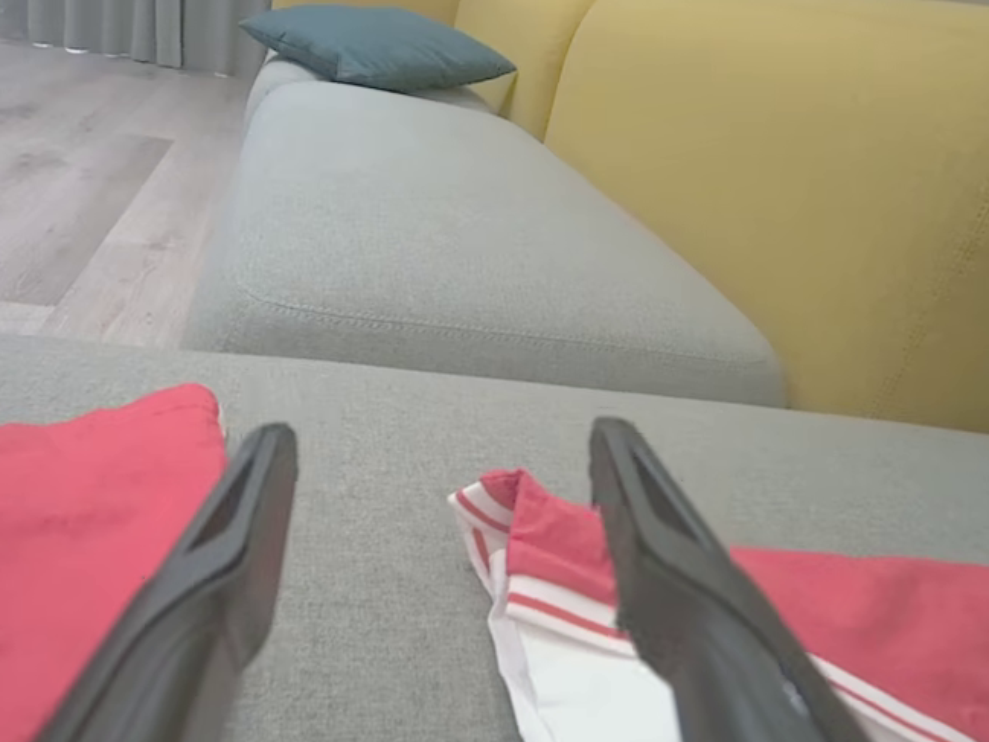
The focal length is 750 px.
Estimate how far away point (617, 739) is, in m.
0.211
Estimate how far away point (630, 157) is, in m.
1.195
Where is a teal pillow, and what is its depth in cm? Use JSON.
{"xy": [380, 47], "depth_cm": 158.8}
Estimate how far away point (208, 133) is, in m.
2.405
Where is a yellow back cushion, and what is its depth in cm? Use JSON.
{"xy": [934, 174], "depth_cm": 63.0}
